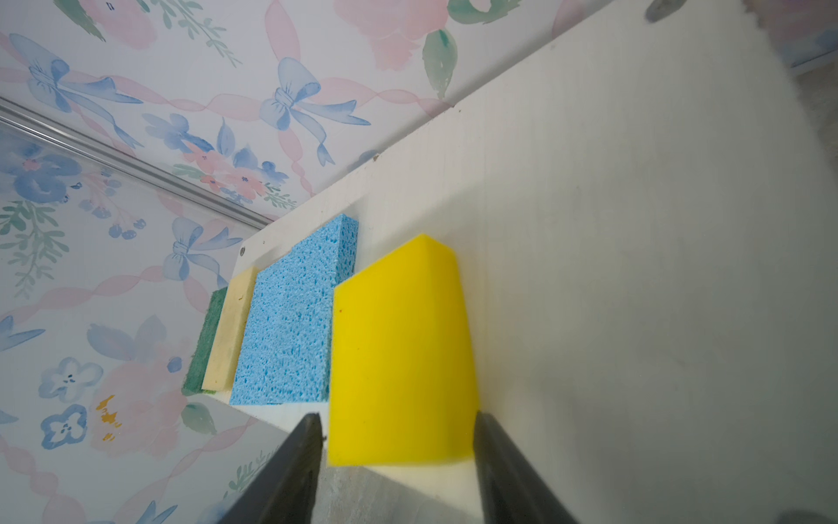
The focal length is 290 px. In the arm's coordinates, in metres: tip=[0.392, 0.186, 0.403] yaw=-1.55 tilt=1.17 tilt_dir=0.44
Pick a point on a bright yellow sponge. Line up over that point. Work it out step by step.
Bright yellow sponge: at (403, 408)
Going straight down, the gripper lands at: (419, 430)
Gap right in the image: about -0.007 m
Gap up in the image: about 0.007 m
Image right, in the arm's axes = (cos(yaw), sin(yaw)) = (cos(-1.55), sin(-1.55)) = (0.021, -1.000)
Image up, in the arm's axes = (-sin(yaw), cos(yaw)) = (1.000, 0.021)
Move = gap right * image right + gap up * image up = -0.007 * (0.021, -1.000) + 0.007 * (1.000, 0.021) = (0.007, 0.007) m
Goal = tip + move = (0.392, 0.186) + (0.007, 0.007) = (0.399, 0.193) m
Distance to move = sqrt(0.007^2 + 0.007^2) = 0.010 m
Already lined up (within 0.02 m)? 0.010 < 0.02, so yes
